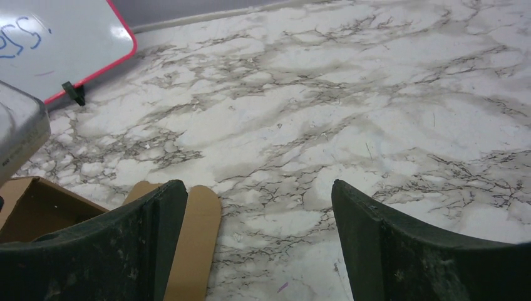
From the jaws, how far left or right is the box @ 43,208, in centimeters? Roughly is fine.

22 cm left.

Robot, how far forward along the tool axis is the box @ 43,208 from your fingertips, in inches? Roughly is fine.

2 in.

